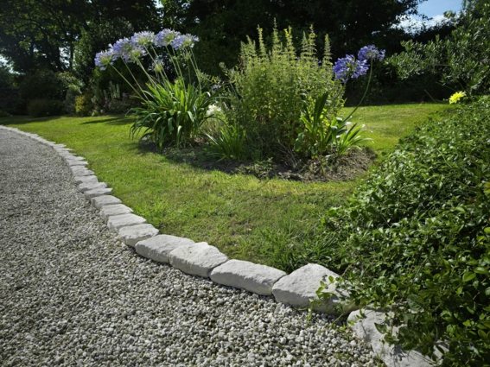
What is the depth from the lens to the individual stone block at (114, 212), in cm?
341.0
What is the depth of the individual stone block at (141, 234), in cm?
287.1
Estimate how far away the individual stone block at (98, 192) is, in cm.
401.2
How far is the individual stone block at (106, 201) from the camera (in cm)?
370.5
